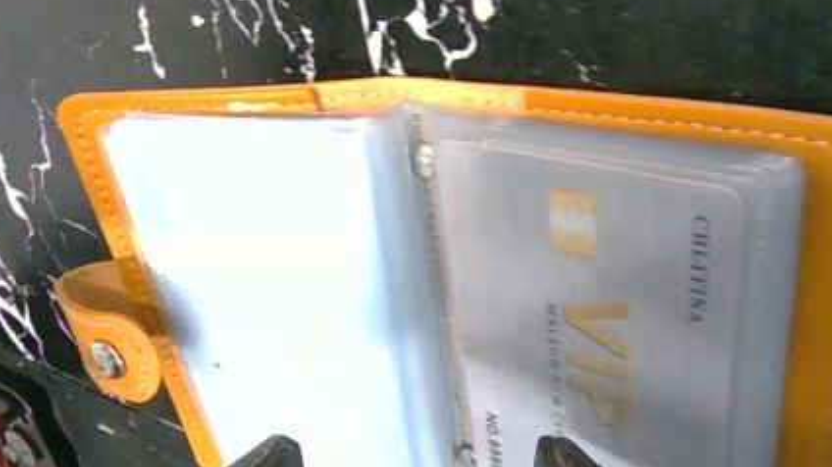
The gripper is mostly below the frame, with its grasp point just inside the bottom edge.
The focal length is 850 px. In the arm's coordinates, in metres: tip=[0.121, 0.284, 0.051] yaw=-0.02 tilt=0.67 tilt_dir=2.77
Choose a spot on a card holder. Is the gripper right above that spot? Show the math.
Card holder: pixel (446, 267)
Spot straight below the gripper: (493, 379)
Offset right in the image ≈ -0.011 m
Offset up in the image ≈ 0.021 m
Image right, in the arm's axes = (cos(yaw), sin(yaw)) = (cos(-0.02), sin(-0.02)) = (1.000, -0.020)
Image up, in the arm's axes = (-sin(yaw), cos(yaw)) = (0.020, 1.000)
Move = offset right × image right + offset up × image up = -0.011 × (1.000, -0.020) + 0.021 × (0.020, 1.000) = (-0.011, 0.021) m
Goal = tip + move = (0.121, 0.284) + (-0.011, 0.021) = (0.110, 0.305) m
Distance to move = √((-0.011)² + 0.021²) = 0.024 m
Lined up (within 0.02 m)? 0.024 ≥ 0.02, so no
